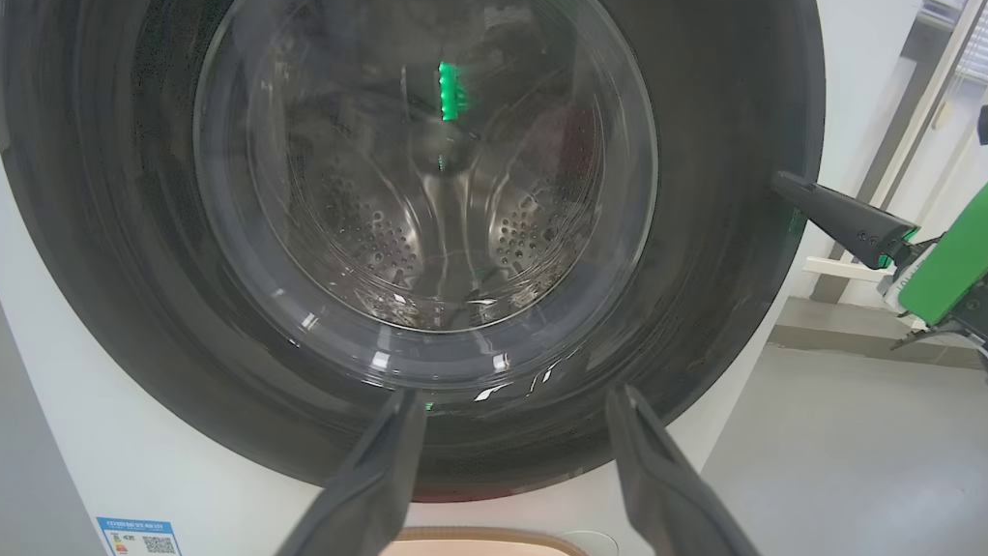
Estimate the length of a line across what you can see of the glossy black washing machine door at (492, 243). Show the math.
Physical size ≈ 46.5 cm
Opposite edges: (35, 243), (798, 243)
Apparent size = 798 - 35 = 763 px
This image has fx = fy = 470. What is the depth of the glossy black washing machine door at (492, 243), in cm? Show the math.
Distance = focal length × physical size / apparent size = 470 × 46.5 / 763 = 28.6 cm
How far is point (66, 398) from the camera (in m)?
0.349
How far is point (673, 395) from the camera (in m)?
0.366
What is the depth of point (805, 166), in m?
0.283
